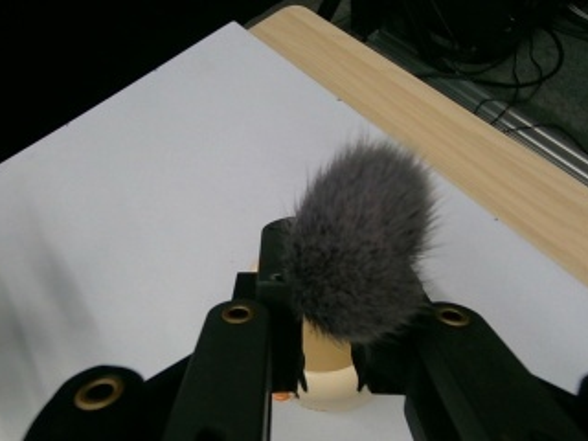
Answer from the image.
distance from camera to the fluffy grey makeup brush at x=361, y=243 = 71 millimetres
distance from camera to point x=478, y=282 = 323 millimetres
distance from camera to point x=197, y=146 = 427 millimetres
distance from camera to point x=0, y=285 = 371 millimetres
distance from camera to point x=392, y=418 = 281 millimetres
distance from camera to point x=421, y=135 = 429 millimetres
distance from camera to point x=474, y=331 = 70 millimetres
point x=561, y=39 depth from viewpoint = 1390 millimetres
